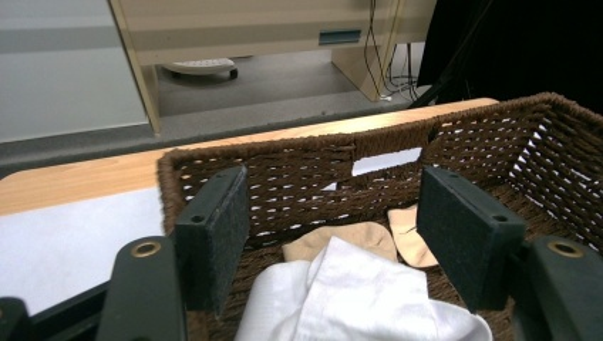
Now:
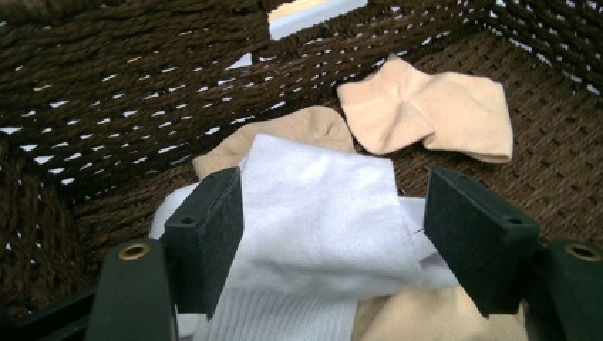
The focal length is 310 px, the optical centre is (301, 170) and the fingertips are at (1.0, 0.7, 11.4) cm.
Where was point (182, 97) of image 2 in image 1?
[289, 203]
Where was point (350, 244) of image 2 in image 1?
[395, 322]
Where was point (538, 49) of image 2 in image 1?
[547, 207]
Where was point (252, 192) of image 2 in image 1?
[329, 276]
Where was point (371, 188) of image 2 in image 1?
[410, 289]
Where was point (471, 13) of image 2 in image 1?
[494, 171]
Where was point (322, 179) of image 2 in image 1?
[376, 276]
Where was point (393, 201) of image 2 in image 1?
[424, 299]
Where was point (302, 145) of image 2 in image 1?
[363, 250]
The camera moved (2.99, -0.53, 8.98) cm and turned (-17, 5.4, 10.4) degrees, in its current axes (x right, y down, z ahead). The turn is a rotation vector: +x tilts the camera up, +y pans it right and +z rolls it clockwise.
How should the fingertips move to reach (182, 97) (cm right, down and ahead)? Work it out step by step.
Same point in image 1: (289, 203)
Lens distortion: small
Corrected for the turn = (289, 203) rotated by (17, -5.4, -10.4) degrees = (257, 115)
Parallax in x = 257 - 182 = 75 px
Pixels from centre = 257 - 301 = -44 px
Depth = (focal length · move right - pixels from centre · move ahead) / parallax = (310 · 2.99 - (-44) · 8.98) / 75 = (926.9 - (-395.12)) / 75 = 1322.02 / 75 = 17.6 cm
Right of the camera = (x - centre x) · depth / focal length = (182 - 301) · 17.6 / 310 = -6.8 cm
Down from the camera = (y - centre y) · depth / focal length = (97 - 170) · 17.6 / 310 = -4.1 cm
Offset = (right, down, depth) - fingertips = (-6.8, -4.1, 17.6) - (1.0, 0.7, 11.4) = (-7.8, -4.8, 6.2) cm
Between the fingers? no
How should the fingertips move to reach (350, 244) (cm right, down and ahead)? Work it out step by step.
Same point in image 1: (395, 322)
Lens distortion: small
Corrected for the turn = (395, 322) rotated by (17, -5.4, -10.4) degrees = (373, 204)
Parallax in y = 204 - 244 = -40 px
Pixels from centre = 204 - 170 = 34 px
Depth = (focal length · move down - pixels from centre · move ahead) / parallax = (310 · (-0.53) - 34 · 8.98) / (-40) = (-164.3 - 305.32) / (-40) = -469.62 / (-40) = 11.7 cm
Right of the camera = (x - centre x) · depth / focal length = (350 - 301) · 11.7 / 310 = 1.8 cm
Down from the camera = (y - centre y) · depth / focal length = (244 - 170) · 11.7 / 310 = 2.8 cm
Offset = (right, down, depth) - fingertips = (1.8, 2.8, 11.7) - (1.0, 0.7, 11.4) = (0.8, 2.1, 0.3) cm
Between the fingers? no
